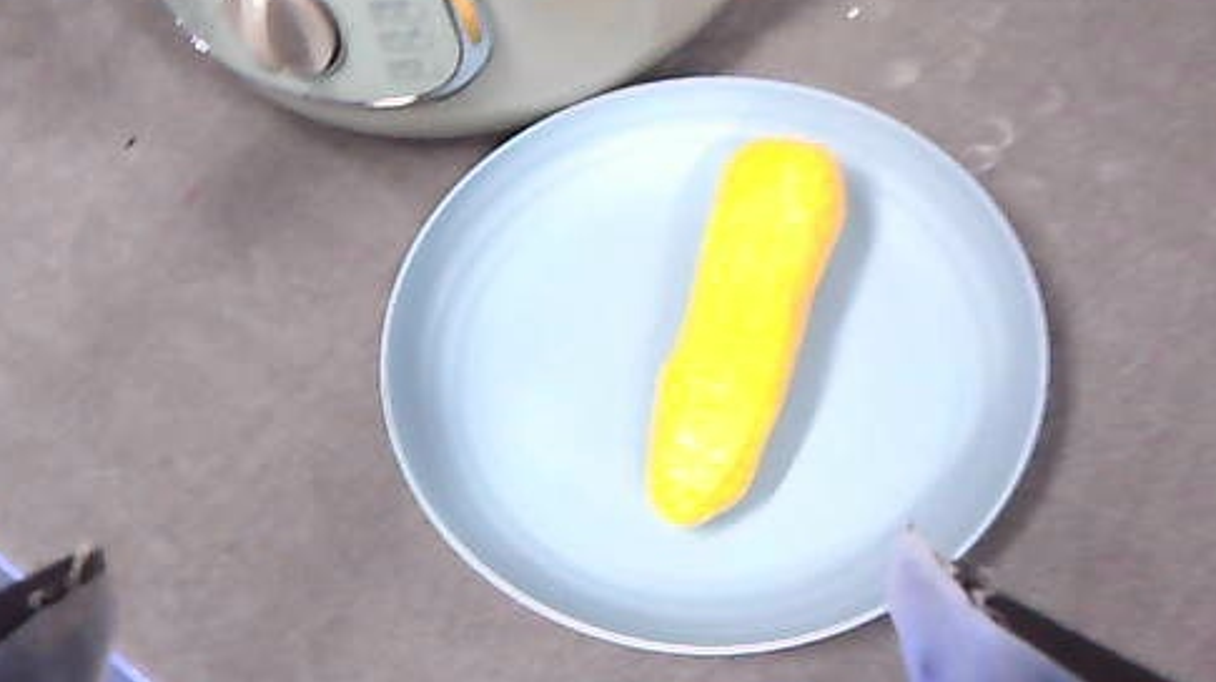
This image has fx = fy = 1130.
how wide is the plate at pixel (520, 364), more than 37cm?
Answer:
no
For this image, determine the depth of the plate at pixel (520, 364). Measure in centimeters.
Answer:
Roughly 37.3cm.
